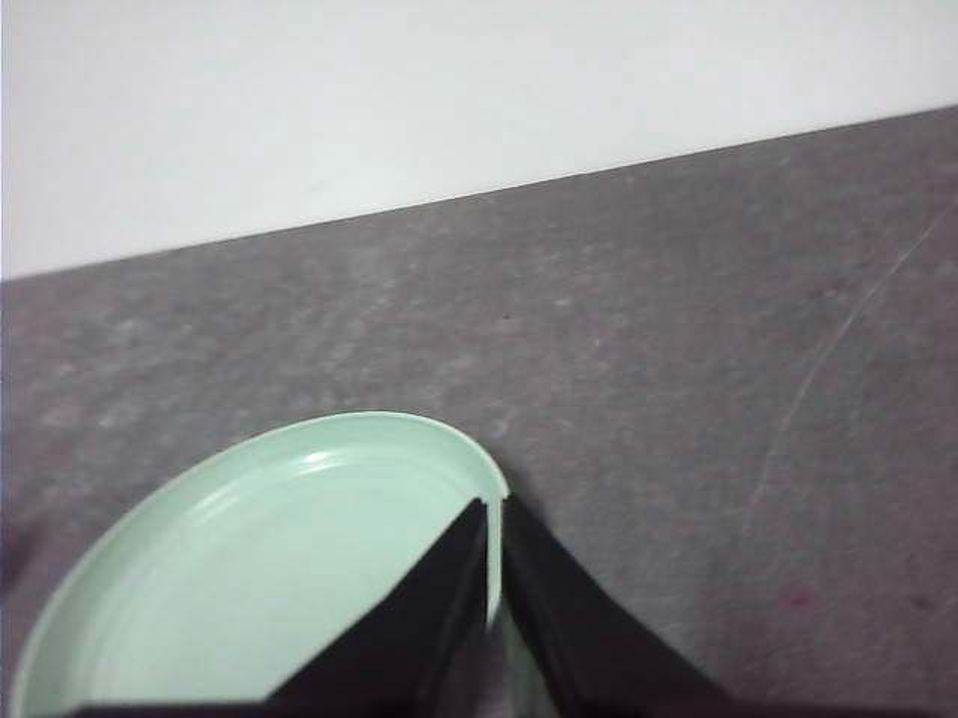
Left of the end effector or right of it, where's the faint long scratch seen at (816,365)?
right
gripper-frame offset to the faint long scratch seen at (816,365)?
right: 166 millimeters, then down: 58 millimeters, then forward: 218 millimeters
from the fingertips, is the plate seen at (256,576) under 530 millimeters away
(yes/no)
yes
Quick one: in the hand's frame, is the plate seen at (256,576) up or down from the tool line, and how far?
down: 131 millimeters
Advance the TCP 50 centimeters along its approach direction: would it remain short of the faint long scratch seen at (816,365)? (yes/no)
no
